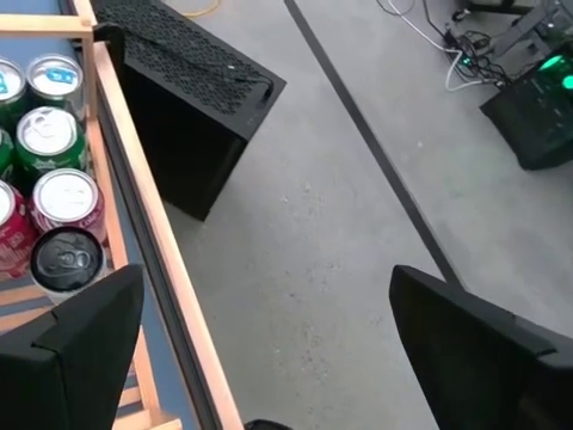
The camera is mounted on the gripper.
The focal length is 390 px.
Moving the black lid the greatest distance sideways to touch a side border, which border, left or right, would it touch?
Right
If a marble started at the black lid and rolled straight toward the left edge of the photo, would it cross the photo's centre line?
No
